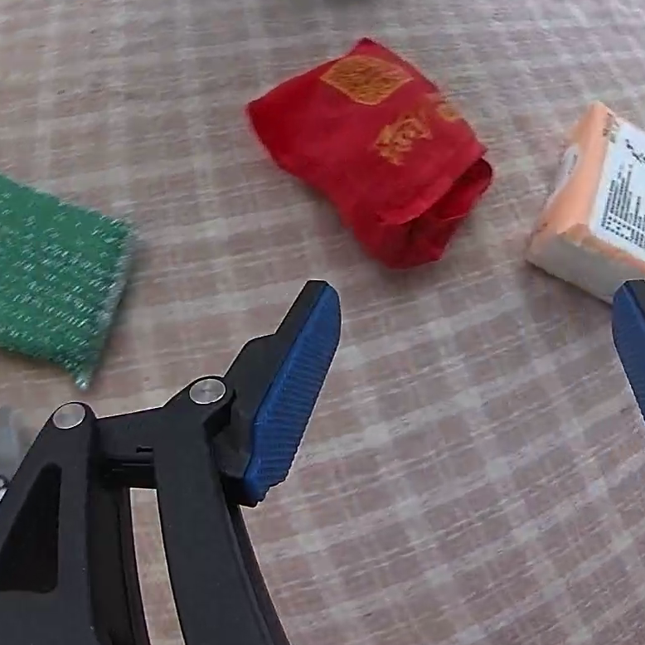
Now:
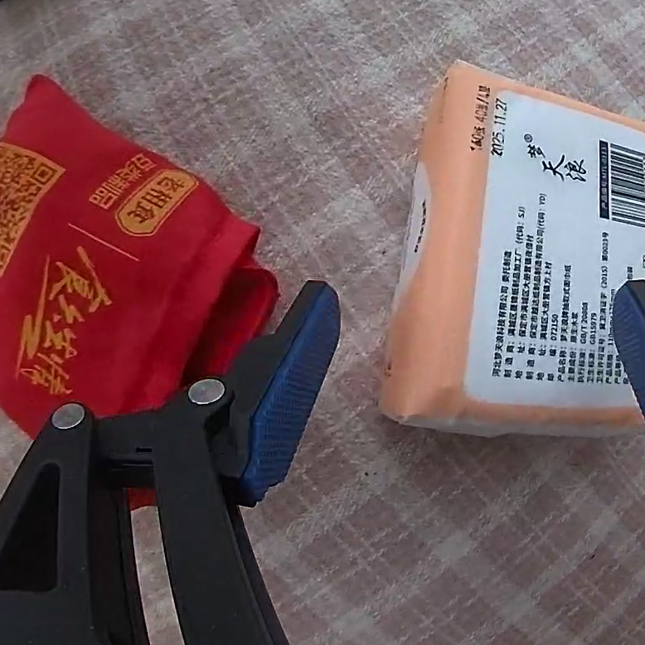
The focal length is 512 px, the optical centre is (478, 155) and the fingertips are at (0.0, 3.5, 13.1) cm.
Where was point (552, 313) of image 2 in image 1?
[630, 213]
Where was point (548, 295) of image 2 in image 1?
[629, 205]
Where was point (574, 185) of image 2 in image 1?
out of view
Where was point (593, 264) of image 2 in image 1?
out of view
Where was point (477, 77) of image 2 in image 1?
[607, 110]
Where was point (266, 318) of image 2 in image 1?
[484, 190]
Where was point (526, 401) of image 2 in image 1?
[614, 245]
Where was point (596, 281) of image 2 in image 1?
out of view
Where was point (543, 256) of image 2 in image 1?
[628, 188]
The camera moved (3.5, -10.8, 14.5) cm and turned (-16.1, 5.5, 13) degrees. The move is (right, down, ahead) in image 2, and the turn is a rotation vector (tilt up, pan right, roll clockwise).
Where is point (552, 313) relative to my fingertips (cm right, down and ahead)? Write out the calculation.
Same point in image 1: (630, 213)
Lens distortion: small
Without the rotation = (630, 213) rotated by (16.1, -5.5, -13) degrees = (573, 39)
Parallax in y = 39 - 313 = -274 px
Pixels from centre = 39 - 155 = -116 px
Depth = (focal length * move down - pixels from centre * move ahead) / parallax = (512 * (-10.8) - (-116) * 14.5) / (-274) = (-5529.6 - (-1682)) / (-274) = -3847.6 / (-274) = 14.0 cm
Right of the camera ~ 2.1 cm
Down from the camera ~ 4.5 cm
Offset = (right, down, depth) - fingertips = (2.1, 4.5, 14.0) - (0.0, 3.5, 13.1) = (2.1, 1.0, 0.9) cm
Would the fingertips close on that exact spot? maybe
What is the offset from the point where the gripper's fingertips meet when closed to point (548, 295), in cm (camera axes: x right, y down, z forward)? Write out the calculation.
Same point in image 1: (629, 205)
Lens distortion: small
Without the rotation = (629, 205) rotated by (16.1, -5.5, -13) degrees = (570, 32)
Parallax in y = 32 - 295 = -263 px
Pixels from centre = 32 - 155 = -123 px
Depth = (focal length * move down - pixels from centre * move ahead) / parallax = (512 * (-10.8) - (-123) * 14.5) / (-263) = (-5529.6 - (-1783.5)) / (-263) = -3746.1 / (-263) = 14.2 cm
Right of the camera = (x - centre x) * depth / focal length = (548 - 478) * 14.2 / 512 = 1.9 cm
Down from the camera = (y - centre y) * depth / focal length = (295 - 155) * 14.2 / 512 = 3.9 cm
Offset = (right, down, depth) - fingertips = (1.9, 3.9, 14.2) - (0.0, 3.5, 13.1) = (1.9, 0.4, 1.1) cm
Would the fingertips close on that exact spot? maybe
